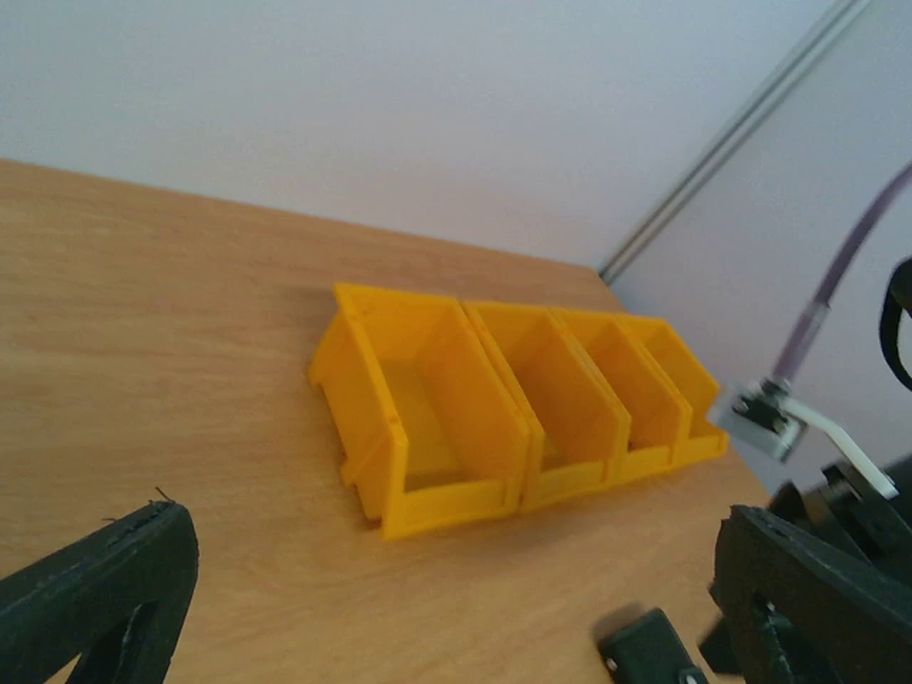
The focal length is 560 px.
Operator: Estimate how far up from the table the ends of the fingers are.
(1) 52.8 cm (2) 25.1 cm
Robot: (2) 25.1 cm
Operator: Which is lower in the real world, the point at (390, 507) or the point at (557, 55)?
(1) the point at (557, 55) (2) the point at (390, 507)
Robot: (2) the point at (390, 507)
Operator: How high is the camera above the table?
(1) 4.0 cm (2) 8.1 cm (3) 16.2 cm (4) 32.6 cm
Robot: (4) 32.6 cm
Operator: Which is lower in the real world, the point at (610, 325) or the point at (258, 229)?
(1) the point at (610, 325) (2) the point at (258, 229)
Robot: (2) the point at (258, 229)
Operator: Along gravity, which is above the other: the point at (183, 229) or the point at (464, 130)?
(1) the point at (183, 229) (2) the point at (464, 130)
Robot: (2) the point at (464, 130)
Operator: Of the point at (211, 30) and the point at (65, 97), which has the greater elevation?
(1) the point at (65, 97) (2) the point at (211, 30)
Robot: (2) the point at (211, 30)
